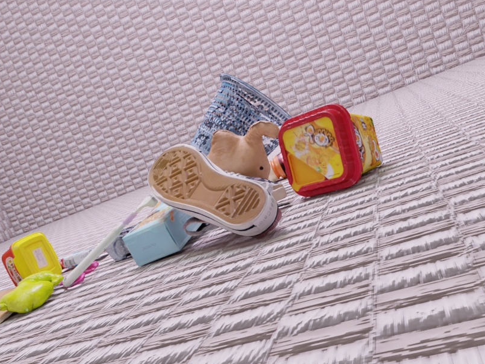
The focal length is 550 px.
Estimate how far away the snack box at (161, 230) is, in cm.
83.6
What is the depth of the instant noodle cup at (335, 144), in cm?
79.0
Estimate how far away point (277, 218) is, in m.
0.839
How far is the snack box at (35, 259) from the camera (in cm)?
100.5
